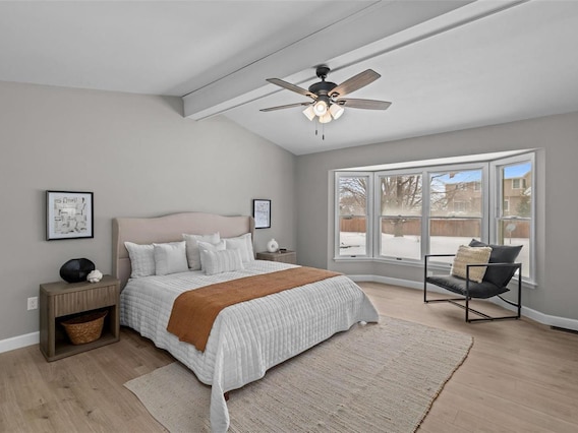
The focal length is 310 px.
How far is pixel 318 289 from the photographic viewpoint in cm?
315

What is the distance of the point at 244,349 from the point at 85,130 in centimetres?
295

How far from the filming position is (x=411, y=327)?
355cm

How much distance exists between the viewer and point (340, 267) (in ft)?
19.1

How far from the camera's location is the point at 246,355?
7.71ft

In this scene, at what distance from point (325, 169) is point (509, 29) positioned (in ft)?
11.7

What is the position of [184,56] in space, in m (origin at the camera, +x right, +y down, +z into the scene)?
(-0.99, -1.52, 2.96)

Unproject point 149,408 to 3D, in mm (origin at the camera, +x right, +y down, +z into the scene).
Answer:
(-959, 1315, 2148)

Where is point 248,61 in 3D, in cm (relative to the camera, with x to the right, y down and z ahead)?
(-40, -154, 311)

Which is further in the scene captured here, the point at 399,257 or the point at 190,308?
the point at 399,257

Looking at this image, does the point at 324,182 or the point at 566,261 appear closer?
the point at 566,261

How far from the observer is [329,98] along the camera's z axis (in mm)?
2725

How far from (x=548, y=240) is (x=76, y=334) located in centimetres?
522

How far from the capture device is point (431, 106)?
12.5 ft

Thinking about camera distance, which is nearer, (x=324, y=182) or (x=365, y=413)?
(x=365, y=413)

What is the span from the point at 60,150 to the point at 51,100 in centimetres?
52

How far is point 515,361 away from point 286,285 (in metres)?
2.18

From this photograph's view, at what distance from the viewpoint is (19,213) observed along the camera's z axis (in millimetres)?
3074

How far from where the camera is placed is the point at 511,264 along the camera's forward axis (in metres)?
3.71

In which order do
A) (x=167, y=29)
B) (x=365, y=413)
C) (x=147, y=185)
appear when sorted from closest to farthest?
(x=365, y=413) < (x=167, y=29) < (x=147, y=185)

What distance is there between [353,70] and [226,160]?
97.6 inches

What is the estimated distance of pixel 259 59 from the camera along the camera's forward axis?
3.07 m

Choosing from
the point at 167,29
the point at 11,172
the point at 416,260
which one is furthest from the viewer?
the point at 416,260
